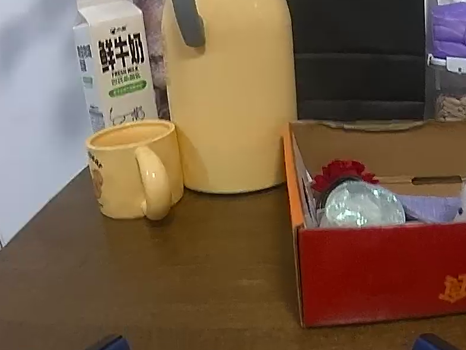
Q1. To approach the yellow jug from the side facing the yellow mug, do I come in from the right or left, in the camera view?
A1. left

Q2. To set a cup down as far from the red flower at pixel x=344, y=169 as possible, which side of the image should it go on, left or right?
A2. left

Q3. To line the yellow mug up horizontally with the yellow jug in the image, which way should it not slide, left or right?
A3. left

